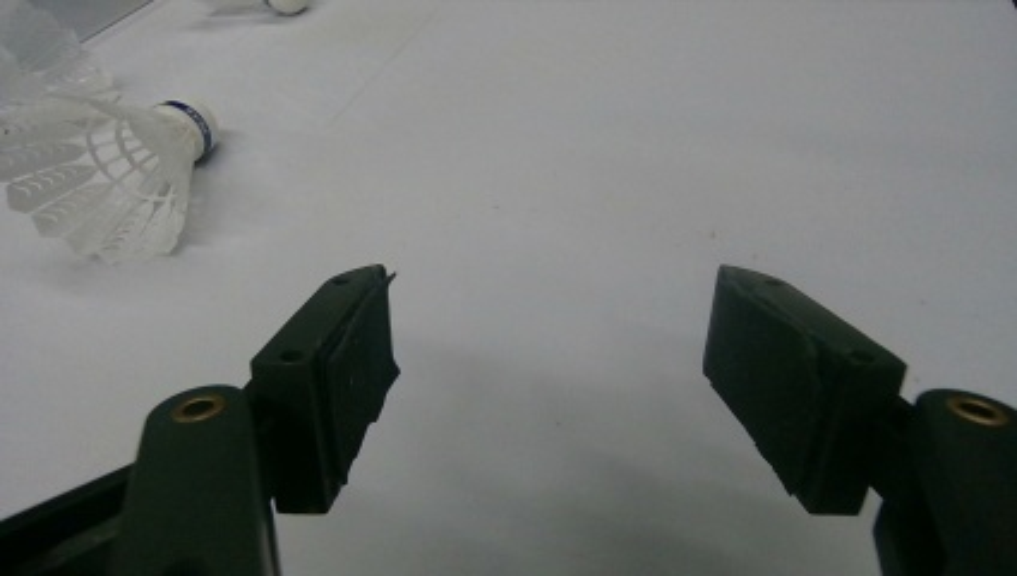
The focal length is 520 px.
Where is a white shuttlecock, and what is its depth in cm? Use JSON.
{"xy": [99, 157], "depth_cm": 20.4}
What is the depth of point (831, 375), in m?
0.069
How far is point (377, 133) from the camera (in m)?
0.231
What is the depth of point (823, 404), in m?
0.070
